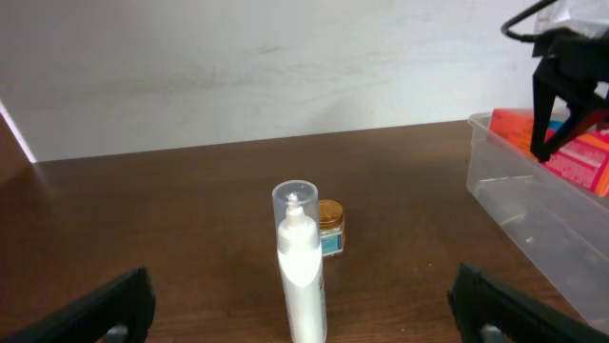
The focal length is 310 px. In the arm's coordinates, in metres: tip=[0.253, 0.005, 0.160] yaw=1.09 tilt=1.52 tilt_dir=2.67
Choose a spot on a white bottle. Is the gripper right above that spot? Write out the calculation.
White bottle: pixel (299, 243)
Where the gripper would land: below the image
Gap right in the image ~ -0.008 m
Gap up in the image ~ 0.078 m
Image right, in the arm's axes = (cos(yaw), sin(yaw)) = (cos(1.09), sin(1.09)) = (0.462, 0.887)
Image up, in the arm's axes = (-sin(yaw), cos(yaw)) = (-0.887, 0.462)
Move = gap right * image right + gap up * image up = -0.008 * (0.462, 0.887) + 0.078 * (-0.887, 0.462) = (-0.073, 0.029) m
Target = tip + move = (0.253, 0.005) + (-0.073, 0.029) = (0.180, 0.034) m
Length of the move = sqrt((-0.073)**2 + 0.029**2) = 0.079 m
Lined up (within 0.02 m)? 0.079 >= 0.02, so no
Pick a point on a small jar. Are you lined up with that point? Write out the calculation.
Small jar: pixel (330, 209)
Where the gripper would land: below the image
Gap right in the image ~ 0.016 m
Gap up in the image ~ 0.191 m
Image right, in the arm's axes = (cos(yaw), sin(yaw)) = (cos(1.09), sin(1.09)) = (0.462, 0.887)
Image up, in the arm's axes = (-sin(yaw), cos(yaw)) = (-0.887, 0.462)
Move = gap right * image right + gap up * image up = 0.016 * (0.462, 0.887) + 0.191 * (-0.887, 0.462) = (-0.162, 0.102) m
Target = tip + move = (0.253, 0.005) + (-0.162, 0.102) = (0.091, 0.107) m
Length of the move = sqrt((-0.162)**2 + 0.102**2) = 0.191 m
Lined up (within 0.02 m)? 0.191 >= 0.02, so no
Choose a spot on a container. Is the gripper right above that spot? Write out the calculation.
Container: pixel (548, 213)
Where the gripper would land: below the image
Gap right in the image ~ 0.210 m
Gap up in the image ~ 0.156 m
Image right, in the arm's axes = (cos(yaw), sin(yaw)) = (cos(1.09), sin(1.09)) = (0.462, 0.887)
Image up, in the arm's axes = (-sin(yaw), cos(yaw)) = (-0.887, 0.462)
Move = gap right * image right + gap up * image up = 0.210 * (0.462, 0.887) + 0.156 * (-0.887, 0.462) = (-0.041, 0.258) m
Target = tip + move = (0.253, 0.005) + (-0.041, 0.258) = (0.212, 0.263) m
Length of the move = sqrt((-0.041)**2 + 0.258**2) = 0.261 m
Lined up (within 0.02 m)? 0.261 >= 0.02, so no
